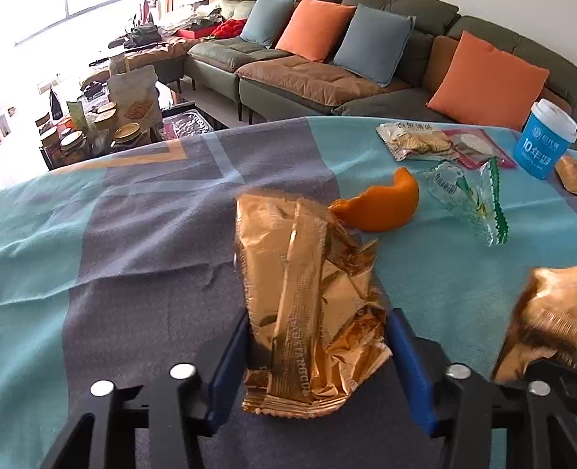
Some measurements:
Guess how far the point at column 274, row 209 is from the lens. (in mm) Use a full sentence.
Seen from the camera, the point at column 274, row 209 lies at a depth of 120 mm.
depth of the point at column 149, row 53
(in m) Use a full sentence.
The distance between the lens and the point at column 149, row 53 is 1.591 m.
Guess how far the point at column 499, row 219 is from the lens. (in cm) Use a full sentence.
From where the picture was taken, the point at column 499, row 219 is about 14.9 cm away.
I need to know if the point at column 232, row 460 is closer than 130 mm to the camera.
yes
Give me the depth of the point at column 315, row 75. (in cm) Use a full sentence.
From the viewpoint of this photo, the point at column 315, row 75 is 120.3 cm away.
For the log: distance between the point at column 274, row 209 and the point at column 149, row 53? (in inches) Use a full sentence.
The Euclidean distance from the point at column 274, row 209 to the point at column 149, row 53 measures 85.8 in.
